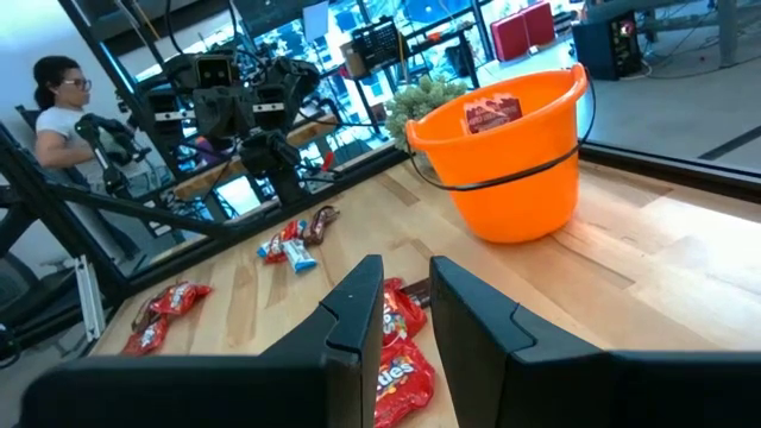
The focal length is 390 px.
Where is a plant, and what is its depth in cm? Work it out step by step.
Pixel: (413, 102)
Edges: (390, 132), (445, 79)
Apparent span = √((445 - 390)² + (132 - 79)²) = 76 px
Real span ≈ 11.9 cm
Distance from the camera = focal length · real span / apparent span = 390 · 11.9 / 76 = 61.1 cm
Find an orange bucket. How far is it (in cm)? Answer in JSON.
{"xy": [514, 212], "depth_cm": 35.5}
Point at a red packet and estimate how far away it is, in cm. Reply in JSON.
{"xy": [406, 373], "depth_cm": 29.4}
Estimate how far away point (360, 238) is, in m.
0.548
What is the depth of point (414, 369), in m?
0.297
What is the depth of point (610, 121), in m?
2.712
